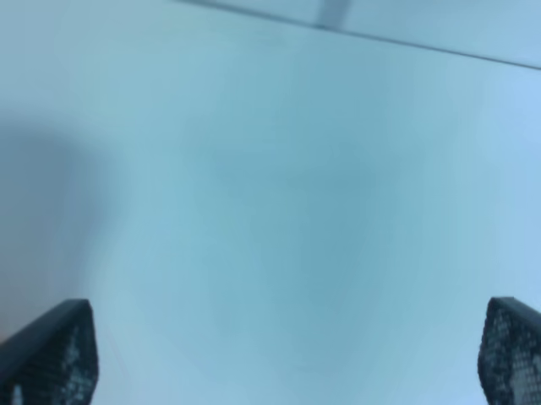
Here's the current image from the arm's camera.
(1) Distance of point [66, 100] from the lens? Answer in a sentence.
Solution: The estimated depth of point [66, 100] from the camera is 305 mm.
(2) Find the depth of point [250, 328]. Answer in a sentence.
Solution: The depth of point [250, 328] is 300 mm.
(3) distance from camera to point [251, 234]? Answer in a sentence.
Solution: From the viewpoint of this photo, point [251, 234] is 303 mm away.
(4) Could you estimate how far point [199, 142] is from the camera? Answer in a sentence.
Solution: Point [199, 142] has a depth from the camera of 306 mm.
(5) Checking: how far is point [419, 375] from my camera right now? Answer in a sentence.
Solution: The scene depth at point [419, 375] is 296 mm.
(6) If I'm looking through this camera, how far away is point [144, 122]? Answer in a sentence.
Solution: The depth of point [144, 122] is 308 mm.
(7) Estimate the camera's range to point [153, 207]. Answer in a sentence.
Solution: The distance between the lens and point [153, 207] is 305 mm.
